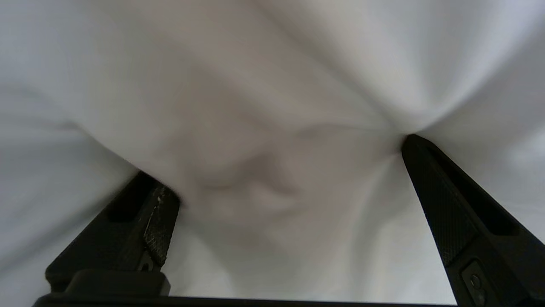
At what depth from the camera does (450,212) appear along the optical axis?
90 mm

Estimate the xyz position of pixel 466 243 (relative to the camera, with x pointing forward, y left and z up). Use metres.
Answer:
(0.083, -0.059, -0.026)

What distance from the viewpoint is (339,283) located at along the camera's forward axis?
0.144 metres

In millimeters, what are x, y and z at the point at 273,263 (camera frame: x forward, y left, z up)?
(136, -1, -51)

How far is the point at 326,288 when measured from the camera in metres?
0.144

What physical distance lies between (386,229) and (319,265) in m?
0.038

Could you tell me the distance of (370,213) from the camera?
0.133 m

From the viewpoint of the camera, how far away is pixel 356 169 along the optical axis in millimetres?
122

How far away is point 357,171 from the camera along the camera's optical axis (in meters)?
0.123

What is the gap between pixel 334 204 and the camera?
0.129m

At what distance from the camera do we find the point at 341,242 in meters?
0.137

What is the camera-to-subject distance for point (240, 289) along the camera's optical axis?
13.3cm

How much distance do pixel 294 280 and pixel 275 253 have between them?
0.065ft

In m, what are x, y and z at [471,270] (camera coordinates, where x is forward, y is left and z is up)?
(0.081, -0.059, -0.033)
